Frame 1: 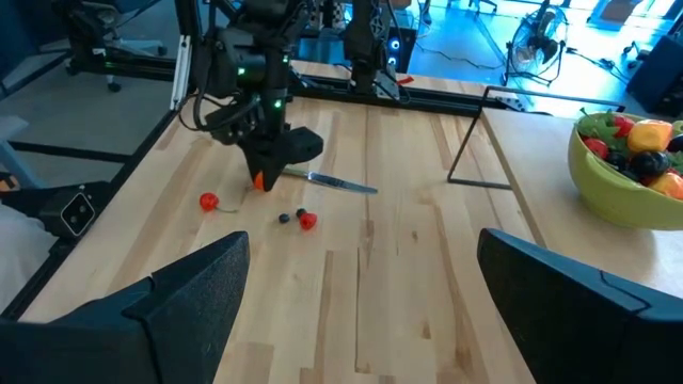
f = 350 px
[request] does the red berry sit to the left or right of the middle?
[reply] Left
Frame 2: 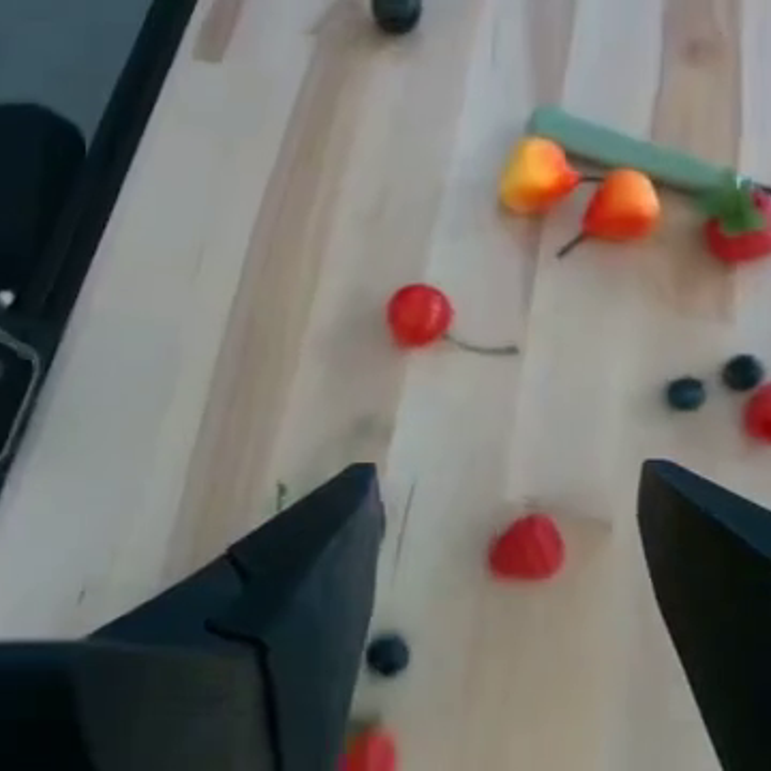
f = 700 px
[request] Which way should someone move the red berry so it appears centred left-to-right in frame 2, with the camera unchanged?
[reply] Left
